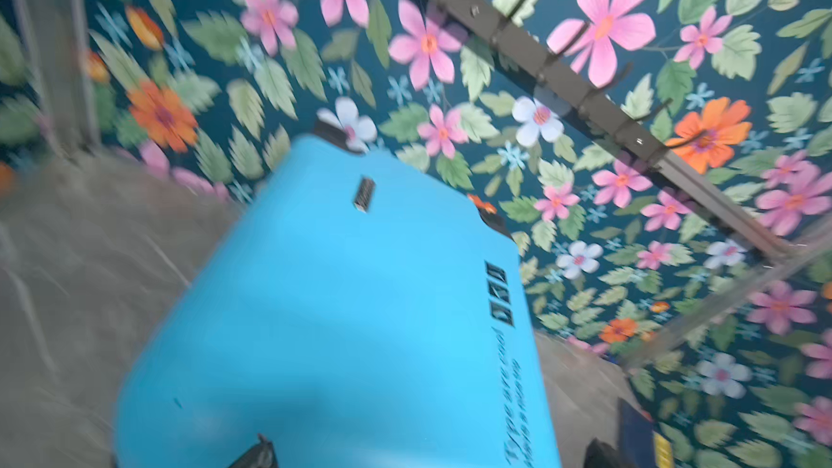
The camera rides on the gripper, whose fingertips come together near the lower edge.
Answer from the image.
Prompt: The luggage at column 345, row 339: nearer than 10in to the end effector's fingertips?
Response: Yes.

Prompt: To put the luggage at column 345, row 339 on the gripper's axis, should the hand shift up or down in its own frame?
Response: Down.

